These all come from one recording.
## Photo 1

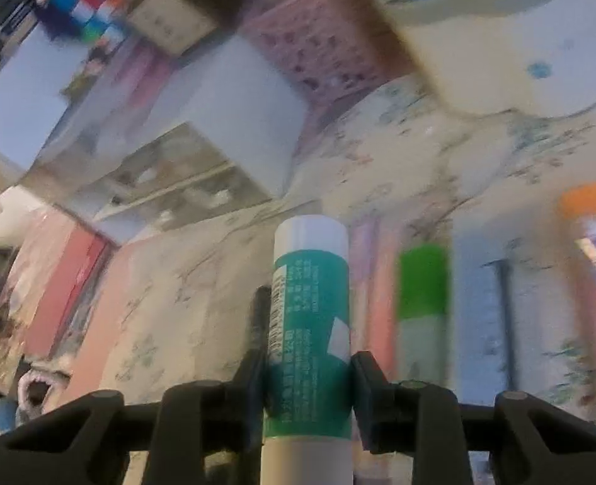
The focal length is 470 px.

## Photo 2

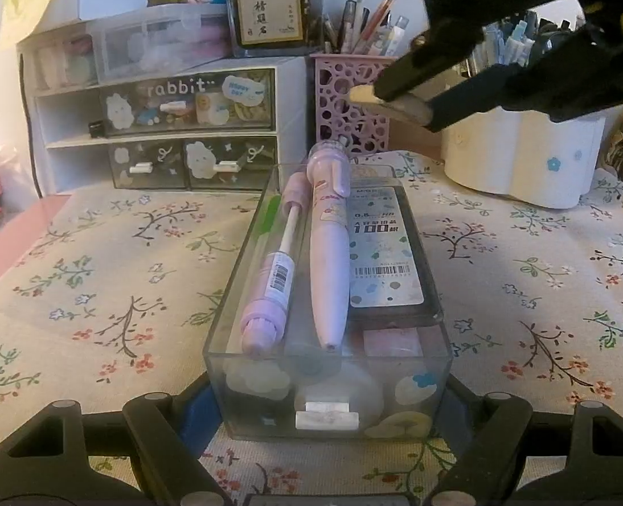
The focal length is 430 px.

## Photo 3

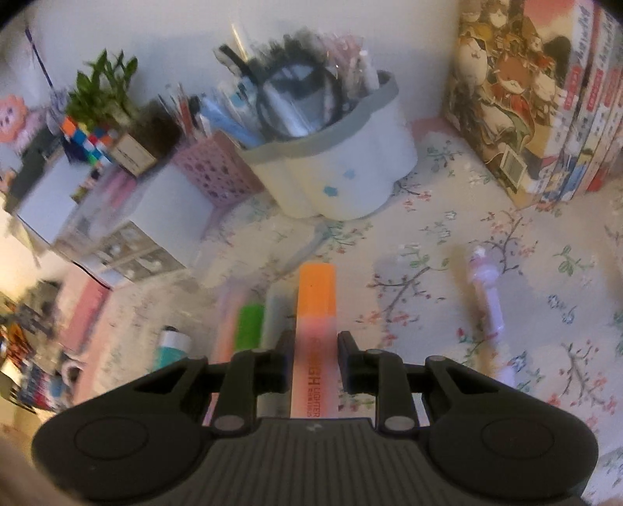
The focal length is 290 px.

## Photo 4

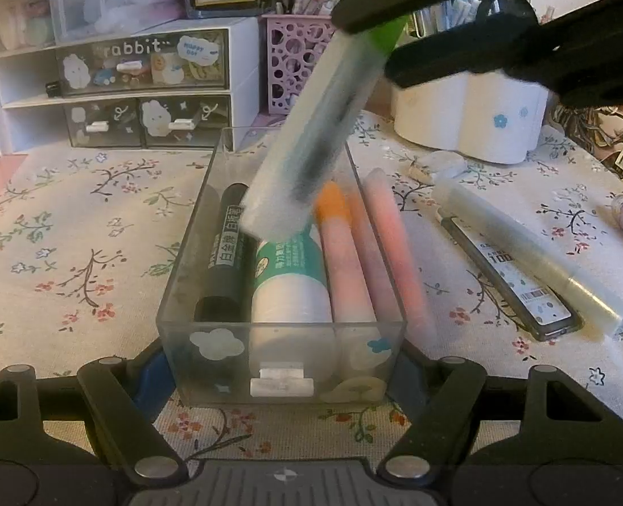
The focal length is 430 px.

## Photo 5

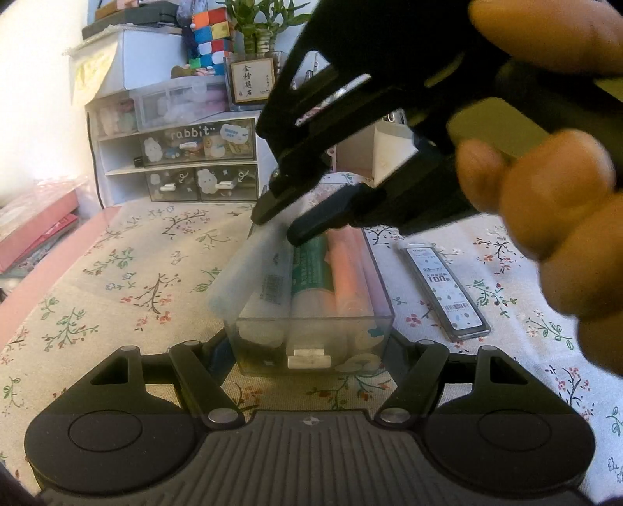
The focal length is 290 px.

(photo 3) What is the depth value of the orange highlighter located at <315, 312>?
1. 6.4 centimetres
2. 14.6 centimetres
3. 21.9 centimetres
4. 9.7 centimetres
2
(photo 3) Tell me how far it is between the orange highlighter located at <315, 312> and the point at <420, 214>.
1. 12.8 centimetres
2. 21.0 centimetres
1
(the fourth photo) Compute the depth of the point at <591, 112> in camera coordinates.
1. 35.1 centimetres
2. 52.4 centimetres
1
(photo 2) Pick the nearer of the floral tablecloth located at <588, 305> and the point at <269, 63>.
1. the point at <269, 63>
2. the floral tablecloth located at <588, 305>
2
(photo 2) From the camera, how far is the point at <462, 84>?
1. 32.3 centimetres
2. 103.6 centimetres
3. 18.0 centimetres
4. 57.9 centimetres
3
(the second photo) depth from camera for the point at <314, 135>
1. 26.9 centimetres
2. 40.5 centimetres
2
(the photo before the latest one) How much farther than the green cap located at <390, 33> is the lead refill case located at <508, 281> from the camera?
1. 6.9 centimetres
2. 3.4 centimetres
1
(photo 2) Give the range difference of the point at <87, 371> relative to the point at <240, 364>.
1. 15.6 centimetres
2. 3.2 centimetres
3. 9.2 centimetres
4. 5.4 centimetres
4
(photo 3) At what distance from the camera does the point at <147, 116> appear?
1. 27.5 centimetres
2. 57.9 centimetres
1
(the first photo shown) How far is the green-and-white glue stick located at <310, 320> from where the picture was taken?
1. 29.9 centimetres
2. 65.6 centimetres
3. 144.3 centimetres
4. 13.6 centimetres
4
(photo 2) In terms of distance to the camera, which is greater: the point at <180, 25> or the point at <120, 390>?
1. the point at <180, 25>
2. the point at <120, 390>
1
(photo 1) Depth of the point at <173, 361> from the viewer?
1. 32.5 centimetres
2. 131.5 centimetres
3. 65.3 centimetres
1
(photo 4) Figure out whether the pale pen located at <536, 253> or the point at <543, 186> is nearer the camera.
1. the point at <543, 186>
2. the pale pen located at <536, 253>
2
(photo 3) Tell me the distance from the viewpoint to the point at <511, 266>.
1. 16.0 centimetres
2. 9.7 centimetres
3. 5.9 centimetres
1
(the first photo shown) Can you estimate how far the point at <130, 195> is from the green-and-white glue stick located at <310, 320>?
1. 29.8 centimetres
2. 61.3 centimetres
1
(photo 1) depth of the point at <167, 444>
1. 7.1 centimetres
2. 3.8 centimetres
1
